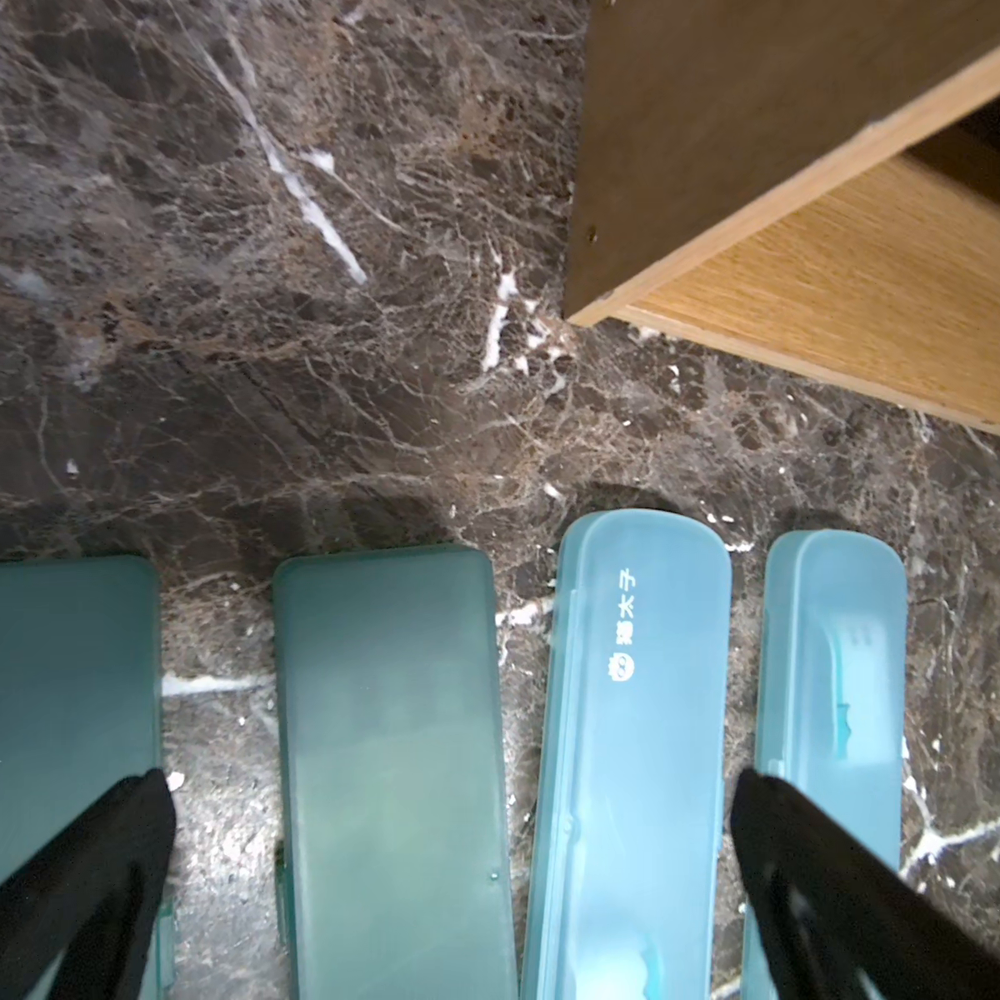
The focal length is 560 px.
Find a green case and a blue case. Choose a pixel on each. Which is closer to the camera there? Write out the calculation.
Green case: pixel (396, 856), depth ~ 16.6 cm
Blue case: pixel (629, 789), depth ~ 20.4 cm
Depths: 16.6 < 20.4
Closer to the camera: green case
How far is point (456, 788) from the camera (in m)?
0.17
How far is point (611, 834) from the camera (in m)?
0.20
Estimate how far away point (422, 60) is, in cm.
21.5
